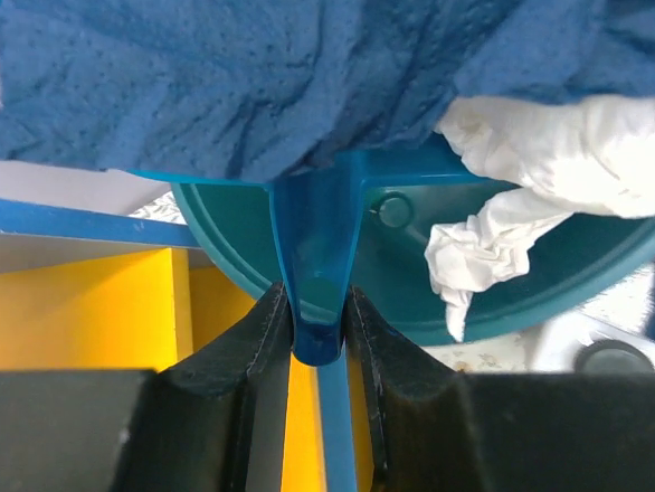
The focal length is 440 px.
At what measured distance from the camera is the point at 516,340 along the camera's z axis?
397 millimetres

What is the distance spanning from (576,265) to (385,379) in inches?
4.42

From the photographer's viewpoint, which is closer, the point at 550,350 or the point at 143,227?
the point at 143,227

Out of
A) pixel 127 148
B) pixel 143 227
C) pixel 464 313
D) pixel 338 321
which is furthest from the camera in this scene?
pixel 143 227

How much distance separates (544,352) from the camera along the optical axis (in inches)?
9.55

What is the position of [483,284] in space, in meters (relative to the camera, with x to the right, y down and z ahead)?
(0.055, 0.014, 0.156)

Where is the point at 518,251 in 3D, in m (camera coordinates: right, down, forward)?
(0.066, 0.002, 0.151)

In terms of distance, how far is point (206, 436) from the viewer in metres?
0.05

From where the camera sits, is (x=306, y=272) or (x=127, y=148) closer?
(x=127, y=148)

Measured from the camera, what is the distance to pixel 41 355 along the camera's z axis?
0.24 meters

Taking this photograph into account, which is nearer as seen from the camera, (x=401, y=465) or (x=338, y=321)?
(x=401, y=465)

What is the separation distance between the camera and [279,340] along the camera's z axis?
9.5 centimetres

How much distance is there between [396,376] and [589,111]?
77mm

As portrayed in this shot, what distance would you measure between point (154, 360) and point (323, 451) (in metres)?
0.17

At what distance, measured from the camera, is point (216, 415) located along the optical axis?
0.04 m

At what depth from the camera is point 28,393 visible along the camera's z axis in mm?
33

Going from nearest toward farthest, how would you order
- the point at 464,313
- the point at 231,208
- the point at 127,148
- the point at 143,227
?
the point at 127,148 → the point at 464,313 → the point at 143,227 → the point at 231,208

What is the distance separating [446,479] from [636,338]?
0.820 feet

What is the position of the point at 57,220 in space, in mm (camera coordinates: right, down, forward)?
(-97, -9, 155)

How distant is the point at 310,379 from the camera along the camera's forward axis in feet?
1.05

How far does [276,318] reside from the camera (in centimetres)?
10.9

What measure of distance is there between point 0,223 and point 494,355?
1.266 feet

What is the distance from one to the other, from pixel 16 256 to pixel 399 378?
200 mm
